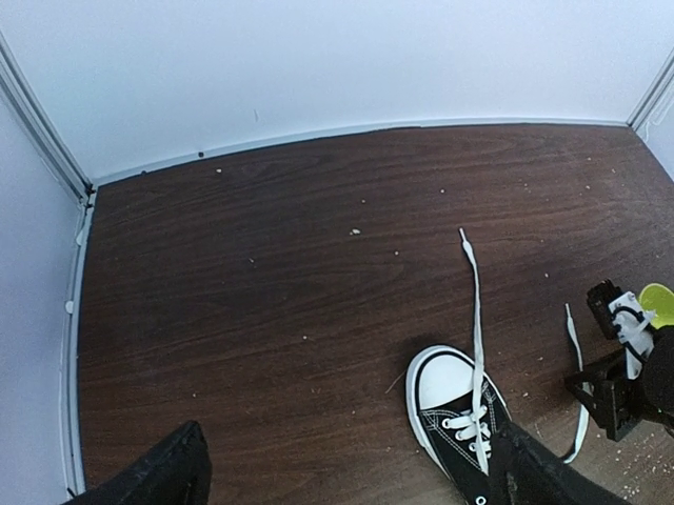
Does the end effector have to travel left to line up with the shoe? Answer: nope
In the direction the gripper is pointing, how far off is the shoe? In centimetres, please. Answer: About 14.0 cm, forward only.
